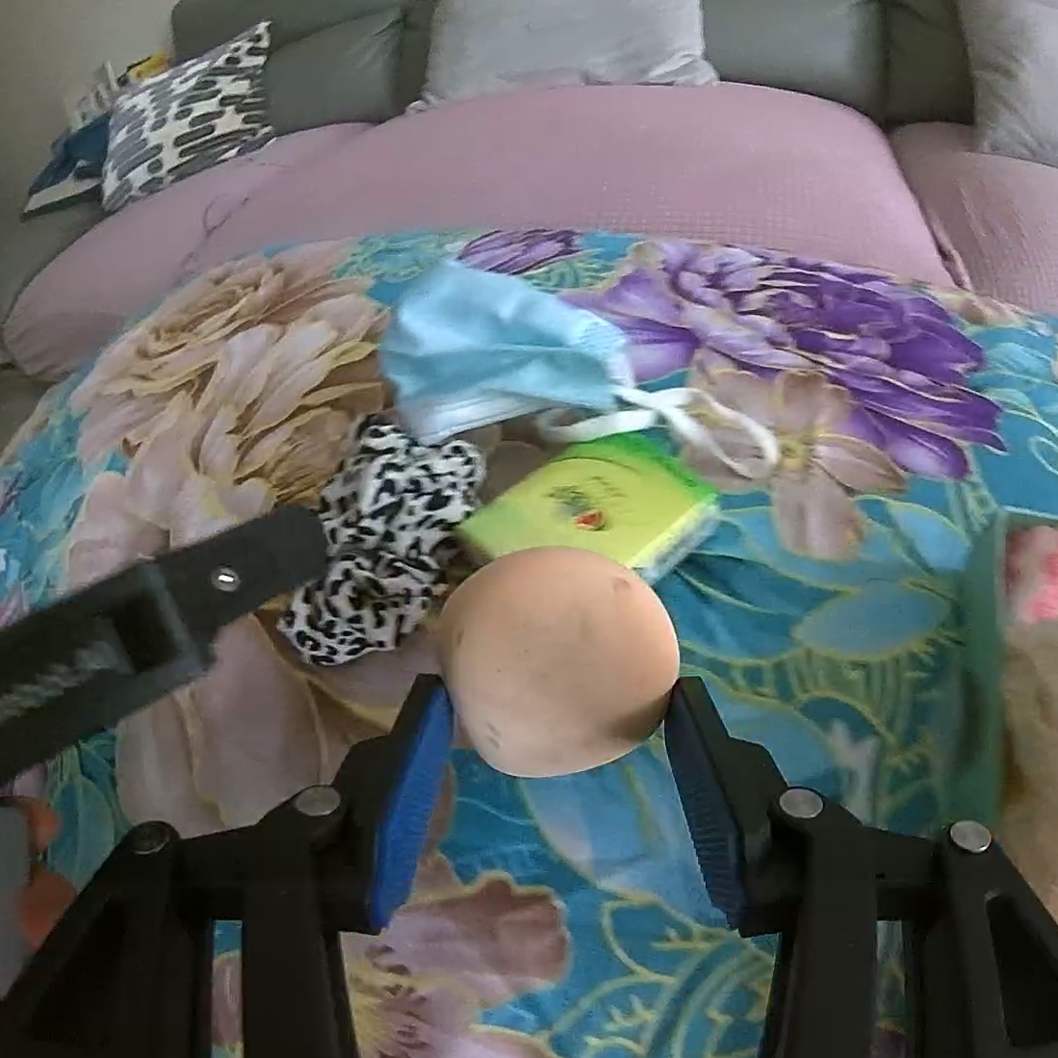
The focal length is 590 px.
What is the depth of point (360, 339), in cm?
27.7
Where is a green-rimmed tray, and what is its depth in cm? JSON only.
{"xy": [980, 588], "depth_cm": 13.3}
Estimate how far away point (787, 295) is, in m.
0.253
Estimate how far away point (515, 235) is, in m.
0.336
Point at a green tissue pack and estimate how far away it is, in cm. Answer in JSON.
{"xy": [590, 511], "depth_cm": 16.6}
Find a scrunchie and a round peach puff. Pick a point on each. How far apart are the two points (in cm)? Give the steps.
Scrunchie: pixel (388, 530), depth ≈ 16.1 cm
Round peach puff: pixel (561, 660), depth ≈ 10.9 cm
Difference across the image ≈ 5.3 cm
Depth difference = 16.1 - 10.9 = 5.2 cm
Total distance = sqrt(difference across the image^2 + depth difference^2) = sqrt(5.3^2 + 5.2^2) = 7.4 cm
